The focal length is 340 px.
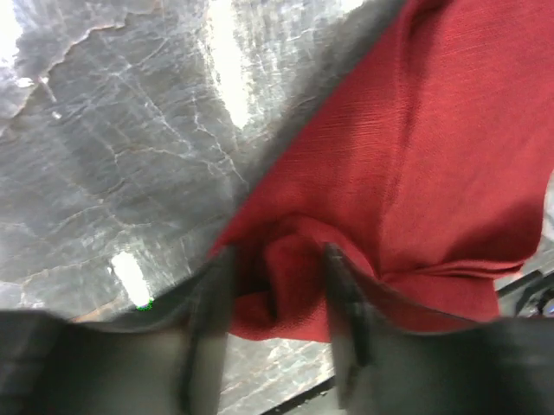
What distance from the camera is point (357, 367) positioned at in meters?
0.07

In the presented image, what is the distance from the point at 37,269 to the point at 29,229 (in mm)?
18

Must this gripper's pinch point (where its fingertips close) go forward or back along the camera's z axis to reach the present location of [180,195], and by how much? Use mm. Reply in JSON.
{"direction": "back", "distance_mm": 22}

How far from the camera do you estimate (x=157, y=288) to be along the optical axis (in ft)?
0.48

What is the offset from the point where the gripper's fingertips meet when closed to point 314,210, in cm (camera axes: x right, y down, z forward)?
(1.6, -1.8, 0.1)

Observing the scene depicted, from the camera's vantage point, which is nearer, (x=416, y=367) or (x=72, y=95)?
(x=416, y=367)

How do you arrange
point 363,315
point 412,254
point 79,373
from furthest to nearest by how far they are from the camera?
point 412,254 → point 363,315 → point 79,373

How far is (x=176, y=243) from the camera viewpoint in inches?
5.46

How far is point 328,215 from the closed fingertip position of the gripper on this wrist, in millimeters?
28

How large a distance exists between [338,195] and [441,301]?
11.6cm

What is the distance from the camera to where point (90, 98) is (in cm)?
9.6

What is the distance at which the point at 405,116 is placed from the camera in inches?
5.56

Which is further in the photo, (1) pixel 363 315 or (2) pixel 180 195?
(2) pixel 180 195

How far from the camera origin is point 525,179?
0.728 feet

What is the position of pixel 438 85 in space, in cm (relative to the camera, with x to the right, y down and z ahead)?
(6.6, -5.2, 14.2)

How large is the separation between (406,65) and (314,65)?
0.122 feet

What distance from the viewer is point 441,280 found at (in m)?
0.22

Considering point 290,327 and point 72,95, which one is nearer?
point 72,95

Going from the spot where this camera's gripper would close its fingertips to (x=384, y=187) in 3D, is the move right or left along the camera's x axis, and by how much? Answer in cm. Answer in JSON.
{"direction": "right", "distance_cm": 4.9}

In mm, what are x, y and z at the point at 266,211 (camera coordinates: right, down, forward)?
(-7, 1, 141)

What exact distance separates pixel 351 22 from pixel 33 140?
4.24 inches

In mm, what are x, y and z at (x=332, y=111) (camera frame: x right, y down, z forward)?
(19, -37, 130)

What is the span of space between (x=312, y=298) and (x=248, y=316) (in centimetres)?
2.8

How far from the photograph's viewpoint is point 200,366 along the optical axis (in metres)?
0.07

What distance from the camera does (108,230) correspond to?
122 millimetres

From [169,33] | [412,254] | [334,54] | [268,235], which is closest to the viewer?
[169,33]

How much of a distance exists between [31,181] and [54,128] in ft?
0.06
